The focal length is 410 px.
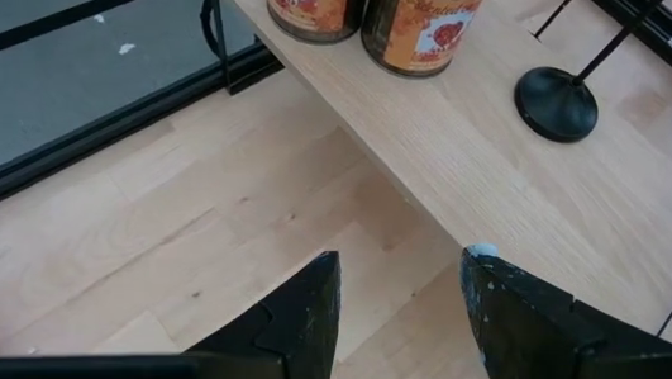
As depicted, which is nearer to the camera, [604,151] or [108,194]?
[604,151]

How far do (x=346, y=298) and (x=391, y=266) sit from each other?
0.06 meters

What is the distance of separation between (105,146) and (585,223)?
433mm

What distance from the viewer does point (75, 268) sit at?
1.202 ft

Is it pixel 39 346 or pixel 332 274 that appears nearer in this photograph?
pixel 332 274

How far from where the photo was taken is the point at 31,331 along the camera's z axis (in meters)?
0.34

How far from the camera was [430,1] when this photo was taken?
9.82 inches

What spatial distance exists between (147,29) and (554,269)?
5.468ft

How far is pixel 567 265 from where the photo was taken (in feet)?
0.86

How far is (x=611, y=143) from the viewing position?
309 millimetres

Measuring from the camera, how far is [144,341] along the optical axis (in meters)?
0.35

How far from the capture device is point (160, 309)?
35.9cm

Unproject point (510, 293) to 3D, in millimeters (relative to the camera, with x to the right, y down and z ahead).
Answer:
(33, 20, 76)

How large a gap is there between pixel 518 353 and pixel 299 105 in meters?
0.42

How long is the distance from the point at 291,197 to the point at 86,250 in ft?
0.62

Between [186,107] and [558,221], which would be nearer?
[558,221]

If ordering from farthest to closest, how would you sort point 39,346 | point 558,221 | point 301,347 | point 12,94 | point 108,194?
point 12,94 → point 108,194 → point 39,346 → point 558,221 → point 301,347

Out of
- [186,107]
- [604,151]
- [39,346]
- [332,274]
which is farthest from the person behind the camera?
[186,107]

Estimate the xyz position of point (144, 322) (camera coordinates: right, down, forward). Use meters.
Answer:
(-0.161, 0.113, 0.354)

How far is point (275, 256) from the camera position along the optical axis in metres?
0.39

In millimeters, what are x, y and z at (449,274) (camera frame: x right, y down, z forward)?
(114, 84, 401)

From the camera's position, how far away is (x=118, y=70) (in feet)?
4.80

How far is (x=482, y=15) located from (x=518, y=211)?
182 millimetres
